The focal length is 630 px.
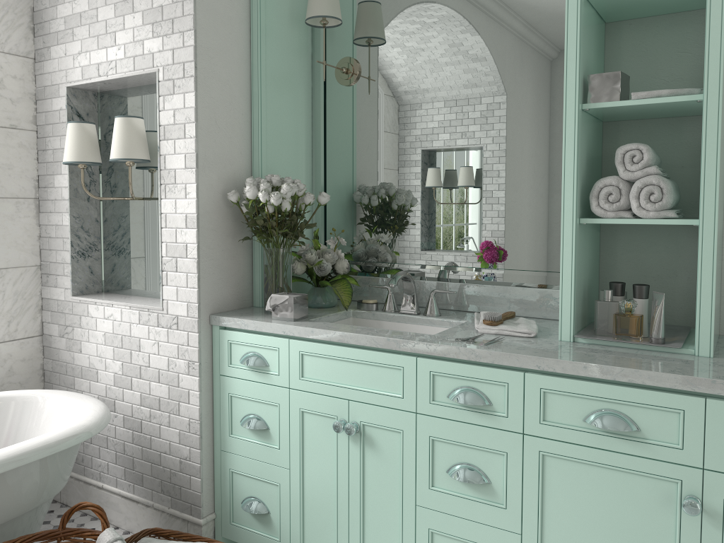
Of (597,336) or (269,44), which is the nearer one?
(597,336)

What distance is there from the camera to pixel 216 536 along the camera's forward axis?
293 cm

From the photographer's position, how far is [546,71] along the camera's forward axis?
272 centimetres

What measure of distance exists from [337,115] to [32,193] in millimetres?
1697

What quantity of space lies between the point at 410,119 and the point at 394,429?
1499 mm

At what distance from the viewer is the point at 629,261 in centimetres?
259

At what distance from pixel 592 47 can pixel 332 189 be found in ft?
4.85

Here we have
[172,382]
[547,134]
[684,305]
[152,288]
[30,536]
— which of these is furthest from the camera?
[152,288]

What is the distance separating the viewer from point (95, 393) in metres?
3.23

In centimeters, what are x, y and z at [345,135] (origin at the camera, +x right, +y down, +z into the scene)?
(-9, -58, 329)

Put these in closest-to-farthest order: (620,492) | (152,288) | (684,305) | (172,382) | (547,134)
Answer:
(620,492), (684,305), (547,134), (172,382), (152,288)

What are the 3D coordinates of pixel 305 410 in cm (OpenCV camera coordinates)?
(-23, 69, 260)

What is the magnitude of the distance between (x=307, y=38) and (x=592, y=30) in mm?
1516

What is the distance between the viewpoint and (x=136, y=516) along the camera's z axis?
3.12m

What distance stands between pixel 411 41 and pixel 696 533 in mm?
2327

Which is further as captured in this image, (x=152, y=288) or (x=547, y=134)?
(x=152, y=288)

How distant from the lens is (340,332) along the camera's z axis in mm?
2484

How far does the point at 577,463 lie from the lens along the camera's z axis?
2.03 m

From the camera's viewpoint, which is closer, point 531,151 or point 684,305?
point 684,305

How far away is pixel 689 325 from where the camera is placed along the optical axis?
2.48 m

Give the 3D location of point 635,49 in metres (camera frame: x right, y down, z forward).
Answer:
(1.11, -0.79, 2.53)

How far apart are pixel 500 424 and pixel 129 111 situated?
241cm

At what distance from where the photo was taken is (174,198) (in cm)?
285
